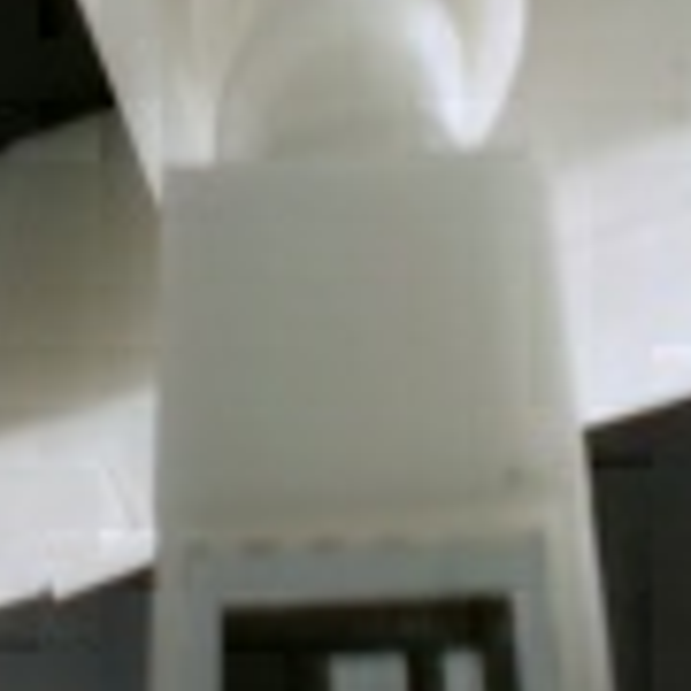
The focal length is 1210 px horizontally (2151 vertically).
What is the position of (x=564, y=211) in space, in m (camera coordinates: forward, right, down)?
(0.131, 0.024, -0.008)

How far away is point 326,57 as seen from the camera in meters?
0.088

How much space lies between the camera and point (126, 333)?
0.496ft

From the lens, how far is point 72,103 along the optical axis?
6.54 inches

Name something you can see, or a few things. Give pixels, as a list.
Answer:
- tagged leg [364,579]

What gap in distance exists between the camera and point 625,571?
222 mm

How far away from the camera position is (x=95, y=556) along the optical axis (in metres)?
0.162

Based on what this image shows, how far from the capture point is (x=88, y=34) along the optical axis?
0.161m

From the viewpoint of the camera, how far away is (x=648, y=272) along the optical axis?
0.445 ft

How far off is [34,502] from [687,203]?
3.29 inches

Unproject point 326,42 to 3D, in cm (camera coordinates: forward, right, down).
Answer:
(8.9, -0.1, -1.3)

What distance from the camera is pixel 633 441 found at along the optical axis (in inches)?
8.05
